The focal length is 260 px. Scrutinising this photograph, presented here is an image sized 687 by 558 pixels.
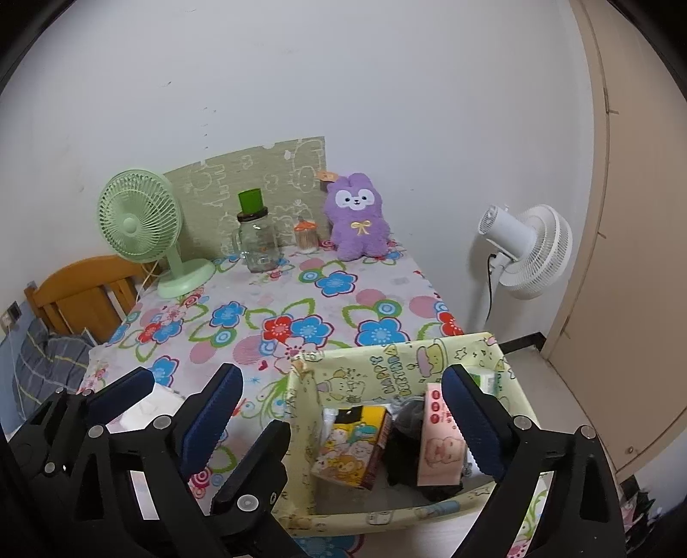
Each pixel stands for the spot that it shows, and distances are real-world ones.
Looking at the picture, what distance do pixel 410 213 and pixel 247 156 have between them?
476 mm

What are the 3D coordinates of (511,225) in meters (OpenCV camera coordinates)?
(0.447, -0.182, 0.575)

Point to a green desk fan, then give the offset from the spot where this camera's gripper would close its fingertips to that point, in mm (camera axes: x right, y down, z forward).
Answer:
(140, 215), offset (-404, -195, 271)

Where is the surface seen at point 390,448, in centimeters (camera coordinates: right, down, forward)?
(4.5, 14.2, 21.2)

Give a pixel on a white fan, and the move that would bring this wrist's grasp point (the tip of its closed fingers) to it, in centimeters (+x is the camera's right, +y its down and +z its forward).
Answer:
(530, 251), offset (51.4, -15.2, 44.8)

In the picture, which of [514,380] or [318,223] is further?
[318,223]

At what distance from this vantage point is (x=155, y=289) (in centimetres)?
59.9

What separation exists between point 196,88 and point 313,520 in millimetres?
824

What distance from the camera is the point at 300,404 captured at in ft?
0.696

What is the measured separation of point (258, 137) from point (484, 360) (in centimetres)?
66.6

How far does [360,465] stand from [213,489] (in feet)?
0.587

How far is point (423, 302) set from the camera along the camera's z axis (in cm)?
45.1

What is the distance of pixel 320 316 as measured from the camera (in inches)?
17.60

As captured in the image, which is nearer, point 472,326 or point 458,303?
point 458,303

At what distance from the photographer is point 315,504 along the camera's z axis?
175mm

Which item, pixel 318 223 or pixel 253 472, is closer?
pixel 253 472

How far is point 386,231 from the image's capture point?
0.607 m

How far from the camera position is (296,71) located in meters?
0.472

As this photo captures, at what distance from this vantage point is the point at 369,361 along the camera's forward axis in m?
0.240
